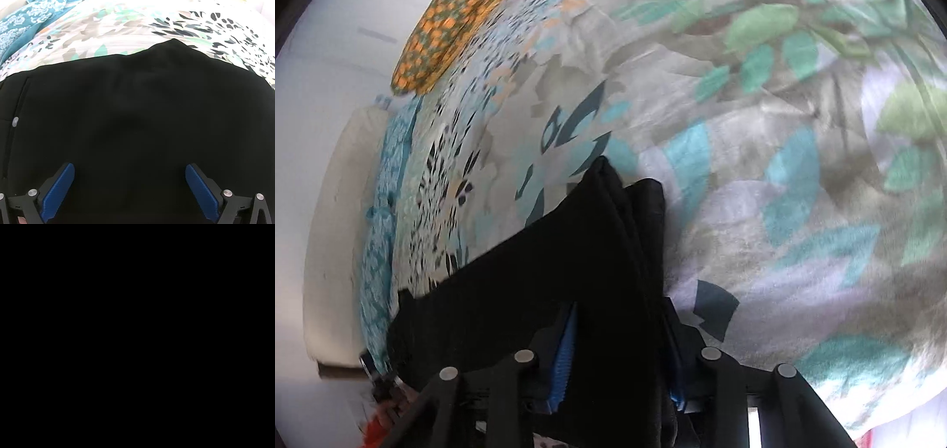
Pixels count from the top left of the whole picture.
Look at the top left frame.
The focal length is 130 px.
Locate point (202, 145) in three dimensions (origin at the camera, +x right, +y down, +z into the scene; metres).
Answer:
(0.061, 0.029, 0.112)

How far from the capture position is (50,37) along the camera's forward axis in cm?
28.4

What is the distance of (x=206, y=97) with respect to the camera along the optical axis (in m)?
0.125

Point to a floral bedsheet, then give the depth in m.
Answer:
[130,20], 0.281 m

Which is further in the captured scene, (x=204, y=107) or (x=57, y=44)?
(x=57, y=44)

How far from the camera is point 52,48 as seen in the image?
9.83 inches

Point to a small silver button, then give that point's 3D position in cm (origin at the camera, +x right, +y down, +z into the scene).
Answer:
[15,121], at (-13.5, 0.6, 10.4)

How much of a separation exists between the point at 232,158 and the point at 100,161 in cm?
12.8

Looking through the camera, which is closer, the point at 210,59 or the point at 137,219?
the point at 137,219

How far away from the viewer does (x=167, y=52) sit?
153 millimetres

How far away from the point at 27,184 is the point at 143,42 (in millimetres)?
267

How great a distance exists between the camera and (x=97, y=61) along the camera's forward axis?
0.155 meters

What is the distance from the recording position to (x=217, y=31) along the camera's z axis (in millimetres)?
265

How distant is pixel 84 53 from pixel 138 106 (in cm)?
16.3

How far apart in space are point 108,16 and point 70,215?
428mm

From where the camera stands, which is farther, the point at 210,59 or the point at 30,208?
the point at 210,59

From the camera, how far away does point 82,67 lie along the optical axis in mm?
147

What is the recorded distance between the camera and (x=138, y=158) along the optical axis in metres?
0.110

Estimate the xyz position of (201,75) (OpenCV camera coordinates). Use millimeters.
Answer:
(72, -42, 136)
